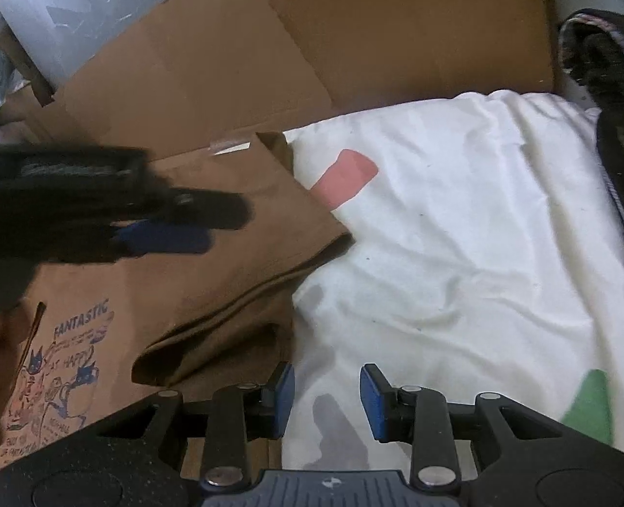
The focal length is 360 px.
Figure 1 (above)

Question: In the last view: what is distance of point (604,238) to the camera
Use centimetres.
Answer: roughly 15.0 centimetres

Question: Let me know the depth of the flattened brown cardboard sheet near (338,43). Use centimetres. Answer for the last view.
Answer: roughly 29.6 centimetres

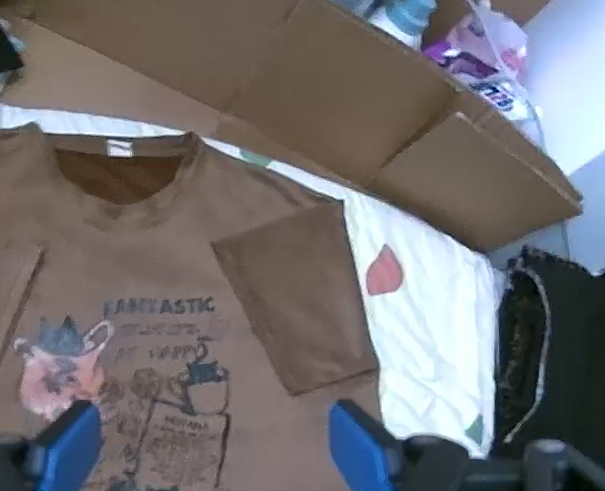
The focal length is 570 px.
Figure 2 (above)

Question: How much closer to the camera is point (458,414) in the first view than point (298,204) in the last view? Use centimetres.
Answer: 58.4 centimetres

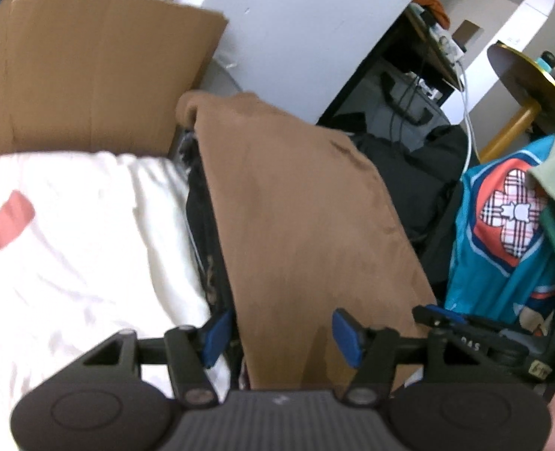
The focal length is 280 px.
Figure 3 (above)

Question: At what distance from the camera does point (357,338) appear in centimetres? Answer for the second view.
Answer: roughly 63.2 centimetres

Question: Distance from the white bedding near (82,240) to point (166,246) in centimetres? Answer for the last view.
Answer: roughly 9.1 centimetres

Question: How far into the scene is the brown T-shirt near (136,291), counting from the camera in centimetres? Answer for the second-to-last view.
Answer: roughly 52.3 centimetres

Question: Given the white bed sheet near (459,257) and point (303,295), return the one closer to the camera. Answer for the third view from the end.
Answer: the white bed sheet near (459,257)

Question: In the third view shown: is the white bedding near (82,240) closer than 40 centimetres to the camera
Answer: yes

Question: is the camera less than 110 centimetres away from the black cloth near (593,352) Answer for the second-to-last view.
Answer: yes

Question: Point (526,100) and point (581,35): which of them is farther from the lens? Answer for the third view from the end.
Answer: point (526,100)

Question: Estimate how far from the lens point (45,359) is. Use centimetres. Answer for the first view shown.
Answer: roughly 31.6 centimetres

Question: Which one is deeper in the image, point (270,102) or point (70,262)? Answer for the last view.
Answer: point (270,102)

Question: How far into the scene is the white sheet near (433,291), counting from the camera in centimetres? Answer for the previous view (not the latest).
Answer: roughly 72.4 centimetres

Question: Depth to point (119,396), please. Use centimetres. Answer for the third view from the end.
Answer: roughly 23.5 centimetres

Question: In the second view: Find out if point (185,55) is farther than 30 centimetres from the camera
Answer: yes

